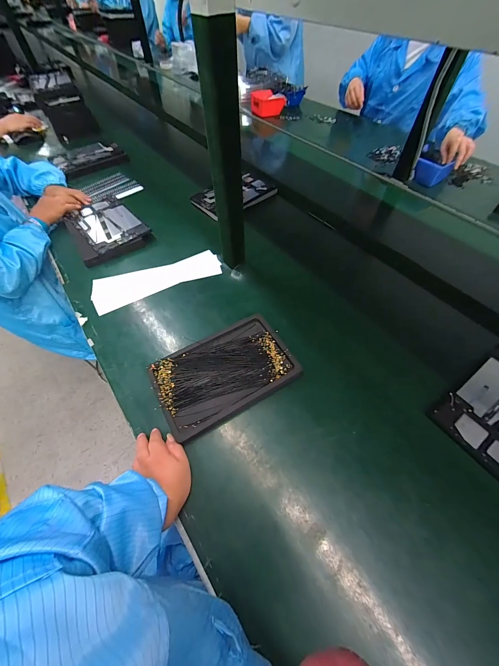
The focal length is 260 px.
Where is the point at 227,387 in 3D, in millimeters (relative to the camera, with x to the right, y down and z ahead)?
(-38, 96, 448)

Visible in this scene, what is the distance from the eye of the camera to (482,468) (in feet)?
1.25

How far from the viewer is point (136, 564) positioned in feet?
0.91

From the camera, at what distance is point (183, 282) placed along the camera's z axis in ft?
2.04

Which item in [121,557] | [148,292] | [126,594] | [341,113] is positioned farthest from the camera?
[341,113]

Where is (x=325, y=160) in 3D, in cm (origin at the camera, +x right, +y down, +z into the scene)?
(49.9, -112.7, 167.4)

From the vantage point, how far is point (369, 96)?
1.24 m

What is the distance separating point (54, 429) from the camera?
1.16 meters

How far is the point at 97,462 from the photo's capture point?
1072 millimetres

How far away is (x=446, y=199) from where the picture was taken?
3.093ft

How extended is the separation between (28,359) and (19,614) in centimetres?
157.0

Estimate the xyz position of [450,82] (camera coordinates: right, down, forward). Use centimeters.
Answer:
(51.6, -64.2, 65.7)

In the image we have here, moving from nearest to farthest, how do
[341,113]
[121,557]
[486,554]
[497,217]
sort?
1. [121,557]
2. [486,554]
3. [497,217]
4. [341,113]

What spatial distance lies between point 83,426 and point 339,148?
187.7 cm

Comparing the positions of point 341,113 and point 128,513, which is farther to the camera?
point 341,113

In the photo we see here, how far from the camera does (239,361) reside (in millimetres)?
474

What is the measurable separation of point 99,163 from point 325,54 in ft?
5.96

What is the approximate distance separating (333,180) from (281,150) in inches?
15.85

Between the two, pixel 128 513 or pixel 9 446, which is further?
pixel 9 446

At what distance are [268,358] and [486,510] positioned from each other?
1.232 ft

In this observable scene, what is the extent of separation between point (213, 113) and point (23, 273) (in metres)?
0.61

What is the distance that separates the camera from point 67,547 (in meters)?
0.20

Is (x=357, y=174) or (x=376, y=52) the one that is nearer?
(x=376, y=52)
